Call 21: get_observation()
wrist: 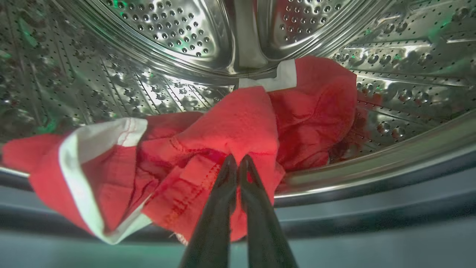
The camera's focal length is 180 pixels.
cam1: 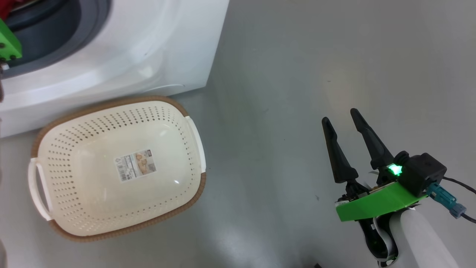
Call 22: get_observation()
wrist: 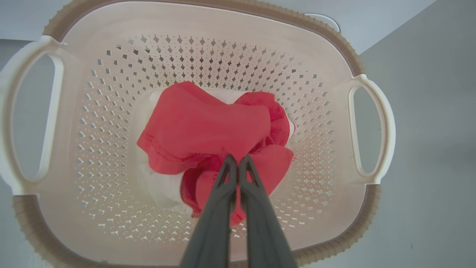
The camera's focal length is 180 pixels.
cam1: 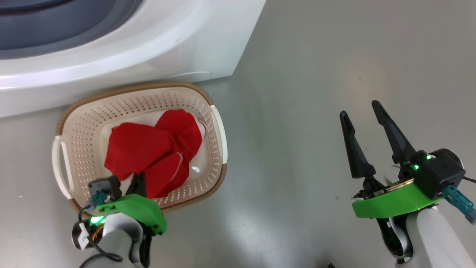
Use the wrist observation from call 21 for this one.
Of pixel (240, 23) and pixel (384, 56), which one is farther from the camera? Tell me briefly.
Farther: pixel (240, 23)
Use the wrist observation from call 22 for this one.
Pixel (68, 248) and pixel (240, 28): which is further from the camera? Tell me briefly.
The farther one is pixel (240, 28).
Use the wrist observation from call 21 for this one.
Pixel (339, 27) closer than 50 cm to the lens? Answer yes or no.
Yes.
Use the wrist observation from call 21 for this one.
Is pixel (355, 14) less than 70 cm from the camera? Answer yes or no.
Yes.
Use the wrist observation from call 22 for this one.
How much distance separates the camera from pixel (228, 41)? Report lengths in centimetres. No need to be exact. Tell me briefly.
I'd estimate 22 cm.
